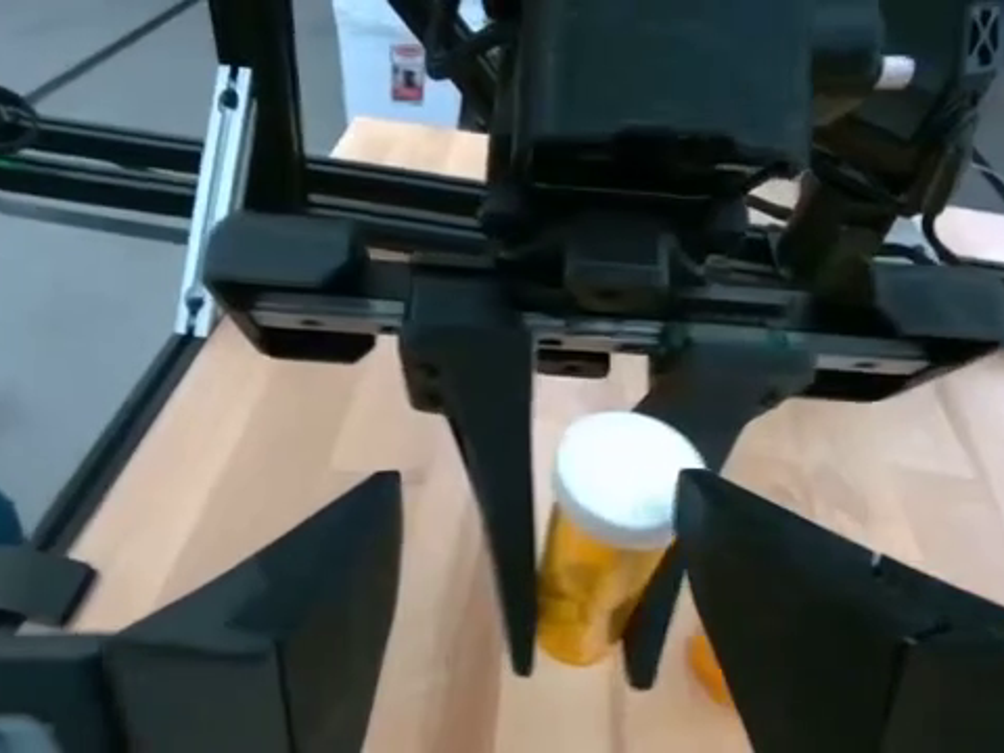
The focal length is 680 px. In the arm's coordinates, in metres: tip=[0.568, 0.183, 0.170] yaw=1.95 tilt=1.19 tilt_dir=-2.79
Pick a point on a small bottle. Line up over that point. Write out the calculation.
Small bottle: pixel (622, 459)
Where the gripper would land: (508, 647)
Gap right in the picture ≈ 0.017 m
Gap up in the picture ≈ 0.014 m
Picture right, in the arm's axes = (cos(yaw), sin(yaw)) = (cos(1.95), sin(1.95)) = (-0.370, 0.929)
Picture up, in the arm's axes = (-sin(yaw), cos(yaw)) = (-0.929, -0.370)
Move = gap right * picture right + gap up * picture up = 0.017 * (-0.370, 0.929) + 0.014 * (-0.929, -0.370) = (-0.019, 0.011) m
Goal = tip + move = (0.568, 0.183) + (-0.019, 0.011) = (0.549, 0.194) m
Length of the move = sqrt((-0.019)^2 + 0.011^2) = 0.022 m
Already lined up (within 0.02 m)? 0.022 >= 0.02, so no
